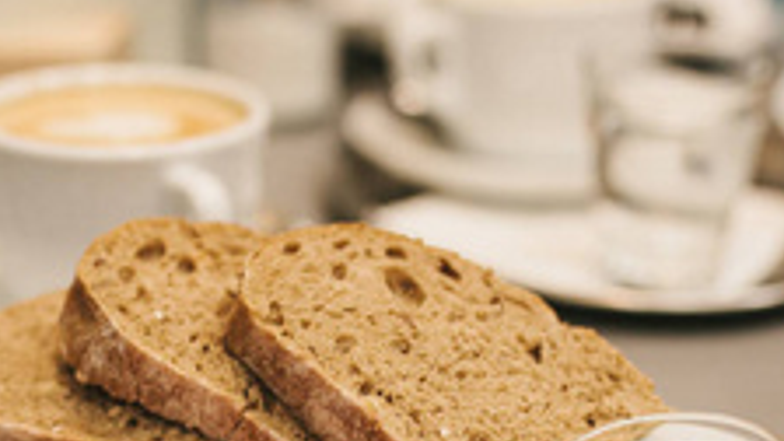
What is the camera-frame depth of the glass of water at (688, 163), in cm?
58.9
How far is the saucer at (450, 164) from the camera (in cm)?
67.6
